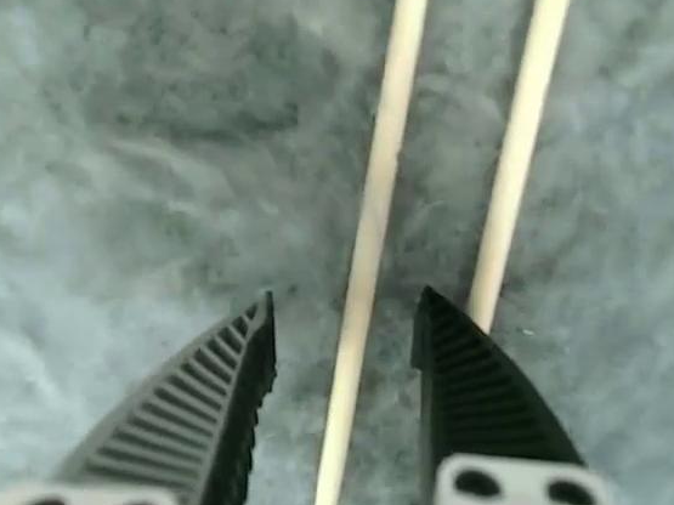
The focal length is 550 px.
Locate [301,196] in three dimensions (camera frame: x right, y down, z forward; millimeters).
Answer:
(-8, -13, 124)

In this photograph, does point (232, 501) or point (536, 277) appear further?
point (536, 277)

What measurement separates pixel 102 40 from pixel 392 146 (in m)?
0.067

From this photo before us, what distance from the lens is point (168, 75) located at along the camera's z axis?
11.9 centimetres

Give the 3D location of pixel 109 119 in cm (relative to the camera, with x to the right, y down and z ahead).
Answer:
(-5.0, -3.0, 12.2)

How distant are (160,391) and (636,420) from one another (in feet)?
0.379

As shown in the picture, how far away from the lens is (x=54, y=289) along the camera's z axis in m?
0.130

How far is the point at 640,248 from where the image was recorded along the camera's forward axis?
0.414ft

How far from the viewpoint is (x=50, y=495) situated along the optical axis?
0.073 m

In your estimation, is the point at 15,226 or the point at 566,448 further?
the point at 15,226

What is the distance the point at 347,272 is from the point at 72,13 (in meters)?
0.082

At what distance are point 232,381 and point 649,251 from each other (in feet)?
0.318

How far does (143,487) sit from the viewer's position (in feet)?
0.260

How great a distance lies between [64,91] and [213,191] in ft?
0.125

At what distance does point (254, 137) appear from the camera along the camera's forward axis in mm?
122

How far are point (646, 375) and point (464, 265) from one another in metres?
0.053

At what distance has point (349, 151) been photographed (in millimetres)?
122

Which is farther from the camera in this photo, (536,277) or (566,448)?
(536,277)

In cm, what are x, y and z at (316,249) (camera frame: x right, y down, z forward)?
(-0.5, -0.1, 12.6)

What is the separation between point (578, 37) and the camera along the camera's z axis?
0.374ft

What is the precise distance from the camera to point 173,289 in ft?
0.427
